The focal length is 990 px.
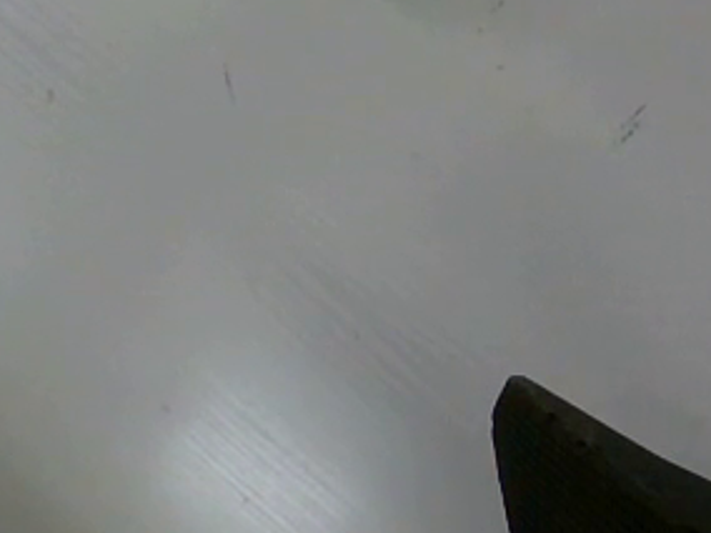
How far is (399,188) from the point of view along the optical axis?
40.4 cm

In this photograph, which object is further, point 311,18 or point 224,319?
point 224,319

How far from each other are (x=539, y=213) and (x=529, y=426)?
28.6 cm

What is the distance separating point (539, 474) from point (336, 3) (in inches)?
11.38

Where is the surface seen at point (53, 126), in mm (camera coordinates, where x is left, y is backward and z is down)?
(123, -389, -57)

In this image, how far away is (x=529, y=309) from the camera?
1.378 feet

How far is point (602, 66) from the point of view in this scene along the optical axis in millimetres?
397

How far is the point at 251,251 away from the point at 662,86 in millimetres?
175

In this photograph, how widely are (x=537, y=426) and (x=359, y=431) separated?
12.08 inches

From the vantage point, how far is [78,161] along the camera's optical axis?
0.393 meters

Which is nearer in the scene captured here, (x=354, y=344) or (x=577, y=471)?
(x=577, y=471)

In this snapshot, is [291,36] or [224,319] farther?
[224,319]

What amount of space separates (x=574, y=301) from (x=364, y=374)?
92 millimetres

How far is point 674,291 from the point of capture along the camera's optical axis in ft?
1.384

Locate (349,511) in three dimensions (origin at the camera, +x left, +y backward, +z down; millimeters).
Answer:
(4, -439, 109)

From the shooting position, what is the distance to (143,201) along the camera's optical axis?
39.9 centimetres

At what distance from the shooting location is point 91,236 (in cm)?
40.1

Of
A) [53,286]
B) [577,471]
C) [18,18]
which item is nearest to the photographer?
[577,471]

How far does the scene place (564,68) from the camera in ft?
1.299

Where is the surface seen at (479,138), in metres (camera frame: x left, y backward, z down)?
(-0.048, -0.401, -0.051)

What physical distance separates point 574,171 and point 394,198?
7.3 cm

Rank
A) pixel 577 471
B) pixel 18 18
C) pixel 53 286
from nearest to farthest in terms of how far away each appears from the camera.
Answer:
pixel 577 471, pixel 18 18, pixel 53 286

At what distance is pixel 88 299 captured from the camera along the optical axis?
40.8 cm
